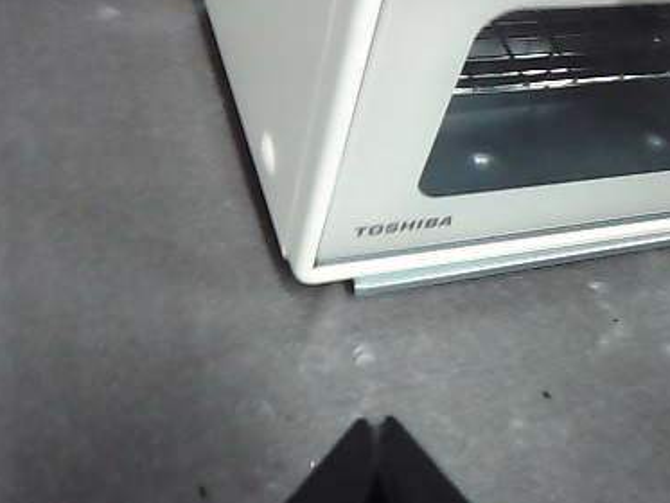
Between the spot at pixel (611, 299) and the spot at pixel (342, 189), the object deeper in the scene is the spot at pixel (611, 299).
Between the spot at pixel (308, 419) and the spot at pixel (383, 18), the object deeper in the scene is the spot at pixel (308, 419).
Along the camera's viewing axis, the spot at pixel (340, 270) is 33 cm out.
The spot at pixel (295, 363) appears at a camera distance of 33 cm.
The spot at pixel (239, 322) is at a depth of 34 cm.
